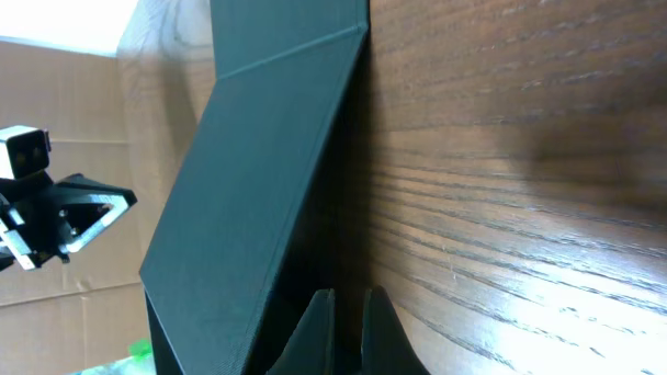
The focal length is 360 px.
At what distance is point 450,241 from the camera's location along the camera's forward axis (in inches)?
5.33

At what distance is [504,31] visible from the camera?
0.11 metres

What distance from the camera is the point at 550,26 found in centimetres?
9.8

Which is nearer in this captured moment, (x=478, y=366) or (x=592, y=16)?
(x=592, y=16)

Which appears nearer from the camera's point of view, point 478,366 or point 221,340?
point 478,366

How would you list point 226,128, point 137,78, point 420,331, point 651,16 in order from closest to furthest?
point 651,16
point 420,331
point 226,128
point 137,78

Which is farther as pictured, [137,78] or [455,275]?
[137,78]

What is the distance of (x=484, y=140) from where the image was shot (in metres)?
0.12

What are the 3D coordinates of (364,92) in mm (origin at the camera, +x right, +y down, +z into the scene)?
(14, -43, 163)

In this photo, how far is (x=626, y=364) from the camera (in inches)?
3.70

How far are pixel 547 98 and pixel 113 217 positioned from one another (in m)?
0.38

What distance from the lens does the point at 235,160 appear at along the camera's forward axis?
0.21 m

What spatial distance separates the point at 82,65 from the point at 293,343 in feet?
3.42

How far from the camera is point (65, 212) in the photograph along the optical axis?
0.34 m

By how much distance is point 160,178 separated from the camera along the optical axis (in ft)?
1.99

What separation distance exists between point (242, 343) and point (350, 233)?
0.07 m

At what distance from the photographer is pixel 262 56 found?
236 millimetres

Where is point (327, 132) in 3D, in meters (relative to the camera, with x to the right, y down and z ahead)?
(-0.002, -0.023, 0.149)

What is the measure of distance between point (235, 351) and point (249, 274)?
0.103ft

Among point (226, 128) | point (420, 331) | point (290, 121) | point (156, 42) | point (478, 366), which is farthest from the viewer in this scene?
point (156, 42)

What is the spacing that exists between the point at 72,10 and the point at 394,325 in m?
0.88

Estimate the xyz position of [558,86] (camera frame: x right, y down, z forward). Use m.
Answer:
(0.063, -0.028, 0.098)
